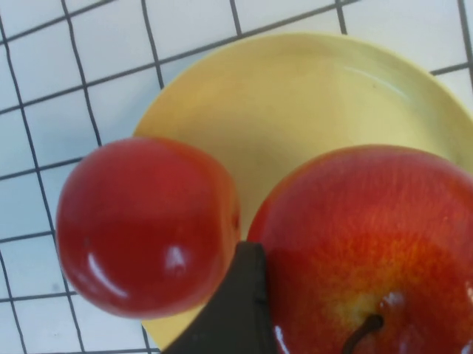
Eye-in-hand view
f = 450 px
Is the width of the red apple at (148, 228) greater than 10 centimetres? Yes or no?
No

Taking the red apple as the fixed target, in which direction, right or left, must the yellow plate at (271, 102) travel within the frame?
Left

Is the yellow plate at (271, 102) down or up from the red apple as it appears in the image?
Up

